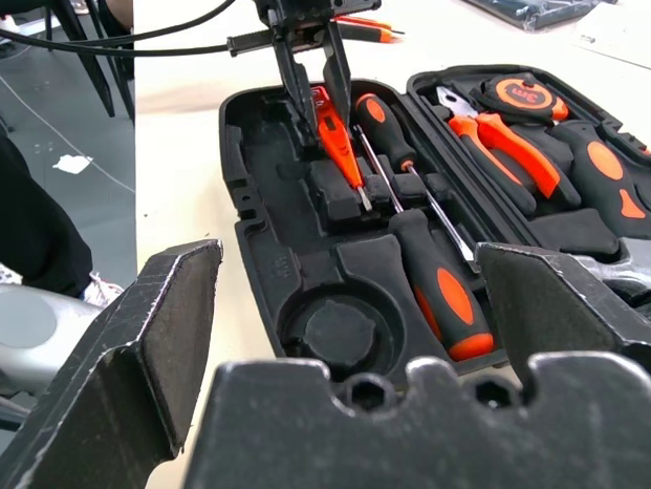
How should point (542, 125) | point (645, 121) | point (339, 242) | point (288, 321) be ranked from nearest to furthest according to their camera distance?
point (288, 321)
point (339, 242)
point (542, 125)
point (645, 121)

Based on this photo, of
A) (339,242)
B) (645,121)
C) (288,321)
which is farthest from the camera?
(645,121)

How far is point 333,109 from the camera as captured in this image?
0.294 metres

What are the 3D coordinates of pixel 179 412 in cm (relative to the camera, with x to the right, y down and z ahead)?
(-2.4, 2.8, 6.8)

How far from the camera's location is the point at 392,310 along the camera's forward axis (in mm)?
200

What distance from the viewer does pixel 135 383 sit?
6.0 cm

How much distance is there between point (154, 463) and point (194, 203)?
0.726ft

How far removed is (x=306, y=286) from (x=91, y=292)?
836mm

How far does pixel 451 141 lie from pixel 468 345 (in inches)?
5.89

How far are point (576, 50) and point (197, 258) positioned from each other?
21.46 inches

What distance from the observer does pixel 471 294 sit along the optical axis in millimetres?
208

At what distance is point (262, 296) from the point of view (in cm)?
19.6

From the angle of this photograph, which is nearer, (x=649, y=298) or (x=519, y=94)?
(x=649, y=298)

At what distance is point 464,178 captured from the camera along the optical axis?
0.845 ft

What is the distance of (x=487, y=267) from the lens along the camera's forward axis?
0.319 ft

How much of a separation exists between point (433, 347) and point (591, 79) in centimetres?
39.5

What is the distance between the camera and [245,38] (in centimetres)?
28.5

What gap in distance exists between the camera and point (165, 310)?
6.5 centimetres

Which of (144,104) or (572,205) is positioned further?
(144,104)

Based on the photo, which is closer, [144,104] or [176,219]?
[176,219]

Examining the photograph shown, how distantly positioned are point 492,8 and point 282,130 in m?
0.380

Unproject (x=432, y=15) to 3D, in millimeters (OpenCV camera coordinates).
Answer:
(138, -296, 529)

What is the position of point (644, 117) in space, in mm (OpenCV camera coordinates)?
(295, -118, 380)
